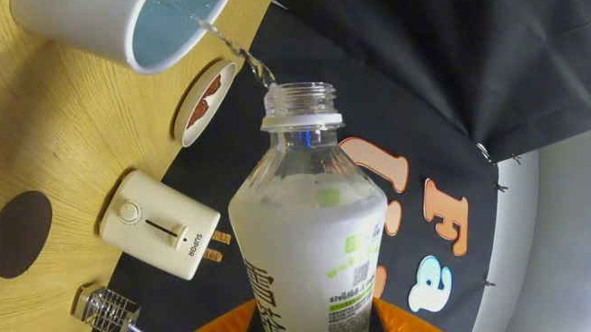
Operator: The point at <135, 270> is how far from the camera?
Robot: Around 49.9 centimeters.
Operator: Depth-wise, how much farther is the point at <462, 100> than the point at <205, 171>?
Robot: Around 34.5 centimeters.
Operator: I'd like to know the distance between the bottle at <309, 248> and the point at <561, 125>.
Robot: Around 149.1 centimeters.
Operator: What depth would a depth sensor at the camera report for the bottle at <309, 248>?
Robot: Around 8.5 centimeters.
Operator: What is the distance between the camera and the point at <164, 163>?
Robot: Around 50.6 centimeters.
